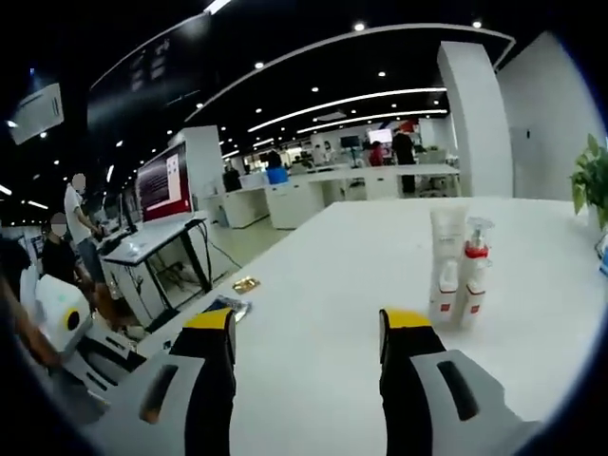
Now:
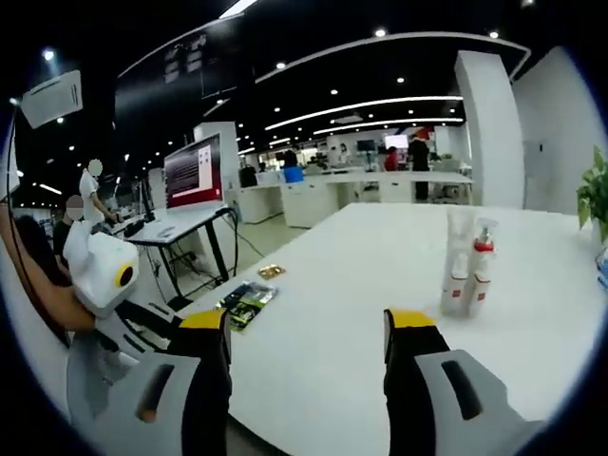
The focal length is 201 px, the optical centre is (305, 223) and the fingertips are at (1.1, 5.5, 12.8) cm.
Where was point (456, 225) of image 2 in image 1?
[442, 228]
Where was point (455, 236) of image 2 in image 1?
[441, 241]
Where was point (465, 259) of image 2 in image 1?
[454, 268]
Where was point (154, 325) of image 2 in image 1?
[116, 359]
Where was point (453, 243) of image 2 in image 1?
[439, 250]
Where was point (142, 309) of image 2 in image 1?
[101, 344]
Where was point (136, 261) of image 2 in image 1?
[80, 303]
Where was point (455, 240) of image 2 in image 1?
[441, 247]
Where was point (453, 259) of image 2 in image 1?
[441, 268]
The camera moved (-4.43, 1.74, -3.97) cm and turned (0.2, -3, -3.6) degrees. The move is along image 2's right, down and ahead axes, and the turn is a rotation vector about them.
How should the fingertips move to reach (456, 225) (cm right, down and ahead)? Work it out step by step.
Match in image 1: (442, 228)
Lens distortion: too large to triangulate
Depth by eye ≈ 25.2 cm
Right of the camera ≈ 23.8 cm
Down from the camera ≈ 0.3 cm
From the fingertips = (right, down, depth) − fingertips = (23.8, 0.3, 25.2) − (1.1, 5.5, 12.8) = (22.7, -5.2, 12.4) cm
Would the fingertips close on that exact spot? no
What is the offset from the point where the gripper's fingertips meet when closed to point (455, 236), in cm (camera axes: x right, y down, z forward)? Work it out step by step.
Match in image 1: (441, 241)
Lens distortion: too large to triangulate
Depth by eye ≈ 25.5 cm
Right of the camera ≈ 23.9 cm
Down from the camera ≈ 1.9 cm
From the fingertips = (right, down, depth) − fingertips = (23.9, 1.9, 25.5) − (1.1, 5.5, 12.8) = (22.8, -3.6, 12.7) cm
Would the fingertips close on that exact spot? no
